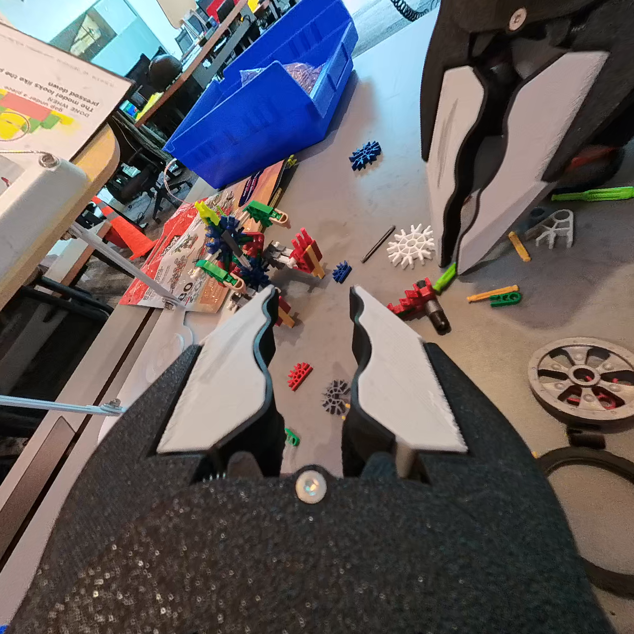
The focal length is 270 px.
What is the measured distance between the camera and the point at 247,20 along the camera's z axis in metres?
2.026

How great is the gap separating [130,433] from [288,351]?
0.164 m

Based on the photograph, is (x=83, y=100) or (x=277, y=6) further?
(x=277, y=6)

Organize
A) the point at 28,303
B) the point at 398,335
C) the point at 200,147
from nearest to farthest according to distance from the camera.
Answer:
the point at 398,335 < the point at 200,147 < the point at 28,303

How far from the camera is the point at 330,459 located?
166mm

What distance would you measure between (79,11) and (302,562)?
24.698ft

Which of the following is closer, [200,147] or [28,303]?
[200,147]

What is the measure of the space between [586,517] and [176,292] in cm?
44.0

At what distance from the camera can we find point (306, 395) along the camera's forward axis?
19.6 cm

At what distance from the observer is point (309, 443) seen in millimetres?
178

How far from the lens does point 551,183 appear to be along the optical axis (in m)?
0.117

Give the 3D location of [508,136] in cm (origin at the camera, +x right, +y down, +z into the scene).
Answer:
(8.7, -8.2, 12.1)

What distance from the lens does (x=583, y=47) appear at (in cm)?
9.5

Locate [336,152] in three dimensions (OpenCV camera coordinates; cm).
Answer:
(2.6, -21.2, 34.1)

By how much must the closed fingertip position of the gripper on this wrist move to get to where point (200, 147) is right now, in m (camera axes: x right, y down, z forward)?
(-0.189, -0.262, 0.282)

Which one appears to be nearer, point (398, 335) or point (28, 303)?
point (398, 335)

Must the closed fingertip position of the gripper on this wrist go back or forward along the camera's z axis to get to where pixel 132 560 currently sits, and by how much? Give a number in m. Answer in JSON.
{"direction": "back", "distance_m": 0.109}

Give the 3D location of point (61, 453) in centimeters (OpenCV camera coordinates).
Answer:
(-34.4, 18.5, 35.9)

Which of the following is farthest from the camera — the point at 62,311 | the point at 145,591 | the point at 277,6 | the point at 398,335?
the point at 277,6

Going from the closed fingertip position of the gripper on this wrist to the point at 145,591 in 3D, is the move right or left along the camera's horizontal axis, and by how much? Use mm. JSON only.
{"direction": "left", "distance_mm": 26}

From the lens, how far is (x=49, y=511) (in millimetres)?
306

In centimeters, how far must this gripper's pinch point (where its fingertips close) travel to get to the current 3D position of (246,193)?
31.4

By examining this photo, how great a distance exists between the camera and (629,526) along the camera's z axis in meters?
0.097

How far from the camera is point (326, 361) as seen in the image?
0.660 feet

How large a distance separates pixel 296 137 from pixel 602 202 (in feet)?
1.160

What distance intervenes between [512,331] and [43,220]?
1.048 feet

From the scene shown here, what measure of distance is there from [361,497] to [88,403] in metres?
0.490
